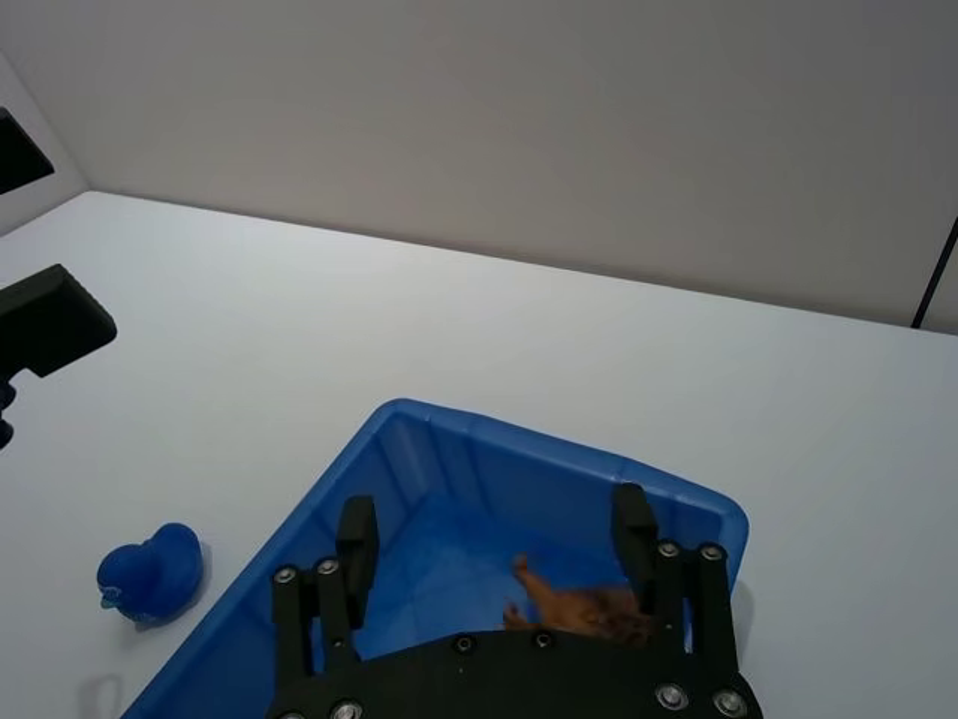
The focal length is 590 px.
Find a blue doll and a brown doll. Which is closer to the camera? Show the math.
Blue doll: at (150, 574), depth: about 30.5 cm
Brown doll: at (584, 605), depth: about 25.1 cm
Depths: 25.1 < 30.5
Closer to the camera: brown doll
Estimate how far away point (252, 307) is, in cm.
53.0
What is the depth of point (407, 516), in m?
0.330
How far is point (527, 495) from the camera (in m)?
0.290
